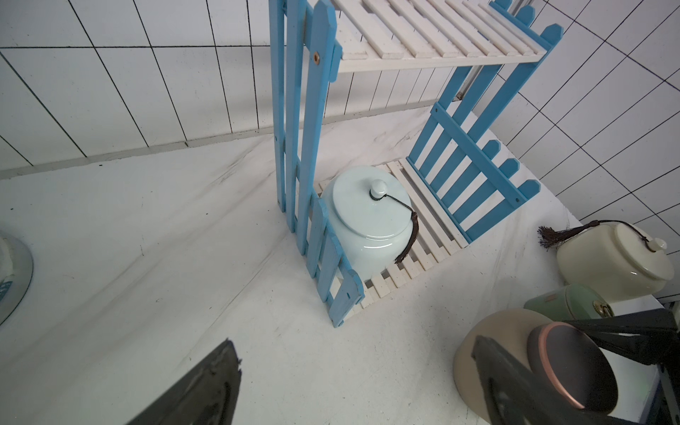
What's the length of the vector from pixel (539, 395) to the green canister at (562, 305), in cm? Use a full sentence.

The 3D distance between pixel (539, 395) and the green canister at (562, 305) comes to 39.8 cm.

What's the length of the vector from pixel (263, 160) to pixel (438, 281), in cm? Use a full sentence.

The 3D distance between pixel (263, 160) and pixel (438, 281) comes to 36.4 cm.

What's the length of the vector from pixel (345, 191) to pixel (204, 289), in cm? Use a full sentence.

The 3D distance between pixel (345, 191) and pixel (204, 289) comes to 21.8 cm.

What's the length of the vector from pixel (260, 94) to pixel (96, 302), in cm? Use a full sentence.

The 3D distance between pixel (260, 94) and pixel (96, 302) comes to 36.0 cm.

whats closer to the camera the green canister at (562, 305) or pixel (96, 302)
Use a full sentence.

Between pixel (96, 302) and the green canister at (562, 305), the nearer to the camera turns out to be pixel (96, 302).

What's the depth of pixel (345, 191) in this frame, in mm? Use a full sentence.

Measured from the camera, pixel (345, 191) is 268 mm away.

